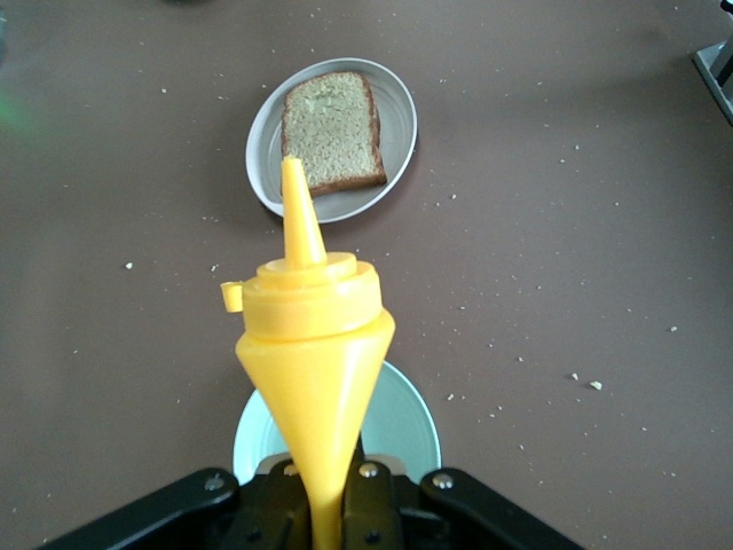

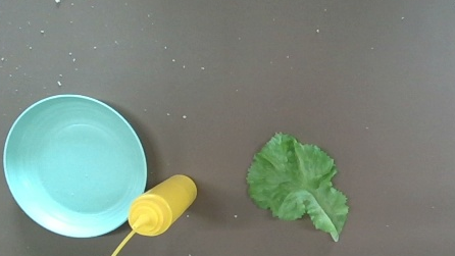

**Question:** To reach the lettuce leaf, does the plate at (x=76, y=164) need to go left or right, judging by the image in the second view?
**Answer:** Right.

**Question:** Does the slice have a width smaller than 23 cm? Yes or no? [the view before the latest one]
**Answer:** Yes.

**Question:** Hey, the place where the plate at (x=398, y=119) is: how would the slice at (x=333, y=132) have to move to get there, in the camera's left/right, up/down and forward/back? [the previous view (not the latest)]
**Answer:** 7.0 cm right, 1.2 cm up, 0.4 cm back.

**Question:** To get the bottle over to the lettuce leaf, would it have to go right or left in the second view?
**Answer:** Right.

